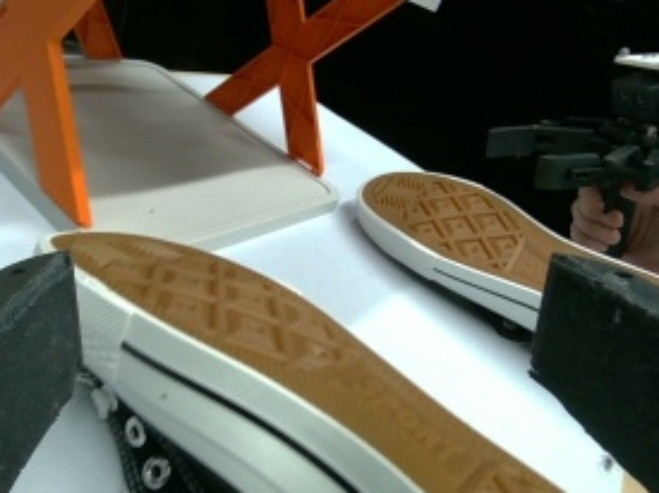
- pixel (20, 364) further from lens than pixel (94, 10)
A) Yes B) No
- B
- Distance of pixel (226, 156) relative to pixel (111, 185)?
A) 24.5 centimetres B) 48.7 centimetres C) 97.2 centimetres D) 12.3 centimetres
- D
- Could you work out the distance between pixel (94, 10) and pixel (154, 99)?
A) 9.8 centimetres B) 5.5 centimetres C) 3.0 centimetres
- A
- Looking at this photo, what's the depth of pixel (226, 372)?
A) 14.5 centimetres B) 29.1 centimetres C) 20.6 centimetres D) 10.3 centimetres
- A
